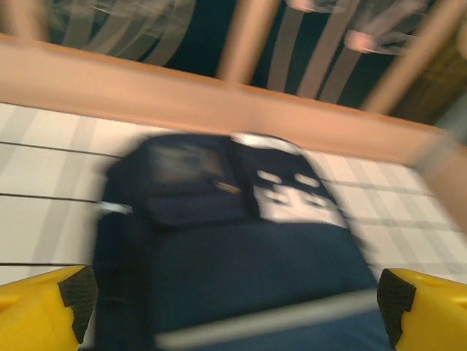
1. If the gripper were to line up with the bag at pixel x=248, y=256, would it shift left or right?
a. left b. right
b.
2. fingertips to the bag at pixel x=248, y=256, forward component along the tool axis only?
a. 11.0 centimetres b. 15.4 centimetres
b.
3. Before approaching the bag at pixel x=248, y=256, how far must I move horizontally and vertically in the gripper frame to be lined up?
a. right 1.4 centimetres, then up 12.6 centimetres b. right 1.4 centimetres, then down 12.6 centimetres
b.
